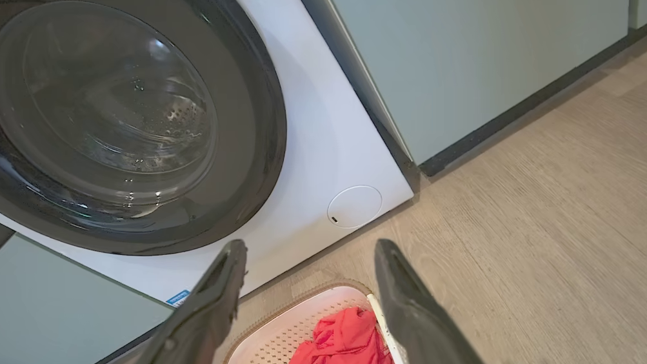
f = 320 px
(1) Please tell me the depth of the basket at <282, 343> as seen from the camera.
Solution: 52.5 centimeters
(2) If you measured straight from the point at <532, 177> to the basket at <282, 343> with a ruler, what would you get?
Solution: 52.8 centimeters
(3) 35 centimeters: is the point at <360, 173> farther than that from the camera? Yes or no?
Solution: yes
